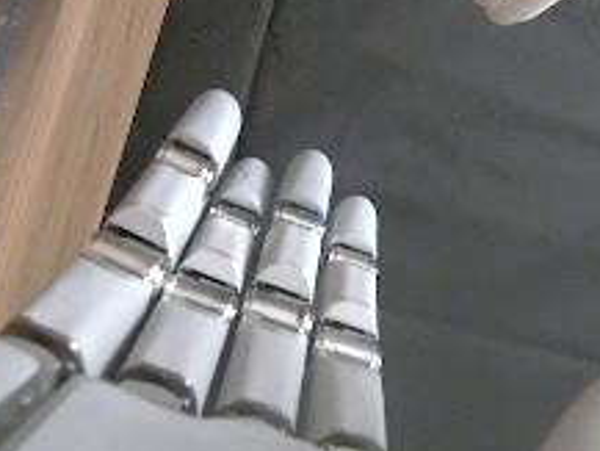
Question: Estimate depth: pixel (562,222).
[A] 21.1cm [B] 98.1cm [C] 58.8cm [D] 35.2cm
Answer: C

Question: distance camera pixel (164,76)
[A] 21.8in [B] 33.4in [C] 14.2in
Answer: A

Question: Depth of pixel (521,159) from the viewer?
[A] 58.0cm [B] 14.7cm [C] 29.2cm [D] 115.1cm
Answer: A

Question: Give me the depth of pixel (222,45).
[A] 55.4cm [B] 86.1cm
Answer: A

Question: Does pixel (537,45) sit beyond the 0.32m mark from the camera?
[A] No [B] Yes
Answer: B

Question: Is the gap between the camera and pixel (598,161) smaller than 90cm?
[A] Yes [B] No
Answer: A

